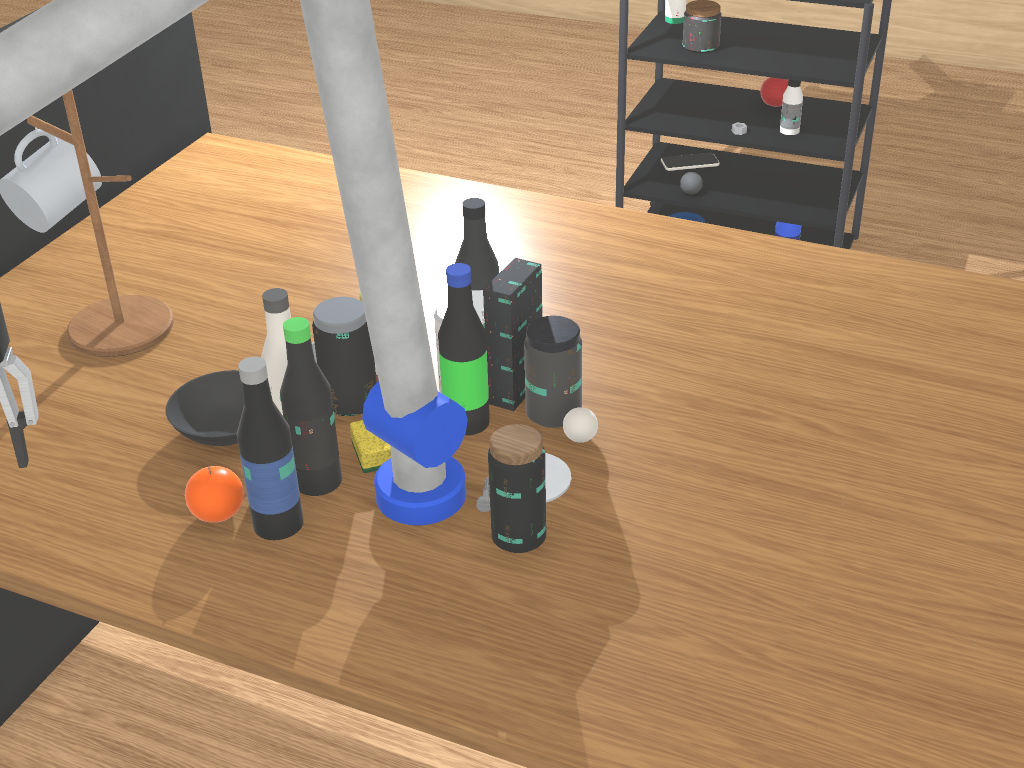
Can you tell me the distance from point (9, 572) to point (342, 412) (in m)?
0.46

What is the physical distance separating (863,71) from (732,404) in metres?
1.55

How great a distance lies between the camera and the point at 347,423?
5.827ft

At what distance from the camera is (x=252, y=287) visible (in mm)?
2064

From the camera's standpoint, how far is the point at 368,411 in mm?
1571

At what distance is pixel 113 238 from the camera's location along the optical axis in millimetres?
2201

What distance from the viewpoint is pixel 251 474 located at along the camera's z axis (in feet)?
5.05

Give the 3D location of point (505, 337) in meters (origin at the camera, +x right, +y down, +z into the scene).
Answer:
(-0.008, -0.059, 1.724)

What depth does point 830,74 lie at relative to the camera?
10.289ft

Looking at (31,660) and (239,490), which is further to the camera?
(31,660)

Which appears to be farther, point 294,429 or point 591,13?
point 591,13

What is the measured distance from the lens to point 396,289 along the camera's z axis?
4.678 ft

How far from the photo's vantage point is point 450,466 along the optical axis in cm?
164.1

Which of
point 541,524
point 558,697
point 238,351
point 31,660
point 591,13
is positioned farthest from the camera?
point 591,13

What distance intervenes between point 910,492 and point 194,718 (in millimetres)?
1335

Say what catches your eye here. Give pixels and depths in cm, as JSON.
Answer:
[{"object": "mug", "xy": [45, 182], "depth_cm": 184.9}, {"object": "bottle", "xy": [267, 457], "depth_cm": 152.2}]

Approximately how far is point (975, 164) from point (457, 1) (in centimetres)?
214.2

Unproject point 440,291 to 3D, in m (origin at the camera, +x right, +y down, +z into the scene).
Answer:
(-0.108, -0.140, 2.041)
